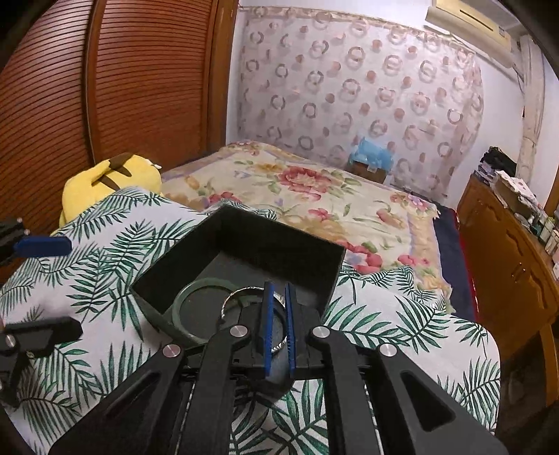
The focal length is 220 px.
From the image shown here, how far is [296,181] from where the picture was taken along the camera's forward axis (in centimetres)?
105.6

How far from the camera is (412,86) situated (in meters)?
1.206

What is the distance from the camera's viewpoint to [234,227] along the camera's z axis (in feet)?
0.711

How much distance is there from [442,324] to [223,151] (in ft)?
4.241

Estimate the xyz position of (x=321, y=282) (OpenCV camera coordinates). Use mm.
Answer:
(41, 44, 199)

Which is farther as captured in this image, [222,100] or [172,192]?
[222,100]

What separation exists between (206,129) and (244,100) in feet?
3.292

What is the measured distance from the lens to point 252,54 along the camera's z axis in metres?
1.529

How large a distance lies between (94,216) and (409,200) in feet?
4.372

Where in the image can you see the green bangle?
(196, 292)

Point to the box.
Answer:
[328, 277]

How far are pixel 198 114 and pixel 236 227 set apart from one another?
1161 mm

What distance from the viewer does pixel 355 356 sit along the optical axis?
0.211 ft

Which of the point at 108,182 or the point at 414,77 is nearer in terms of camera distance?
the point at 108,182

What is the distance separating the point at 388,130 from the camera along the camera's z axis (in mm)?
1535

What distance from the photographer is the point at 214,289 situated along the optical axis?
199 millimetres

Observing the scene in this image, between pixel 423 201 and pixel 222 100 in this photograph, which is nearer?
pixel 423 201

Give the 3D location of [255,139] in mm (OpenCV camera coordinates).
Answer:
(-237, -1007, 2077)

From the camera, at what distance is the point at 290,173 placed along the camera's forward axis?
111.7 centimetres
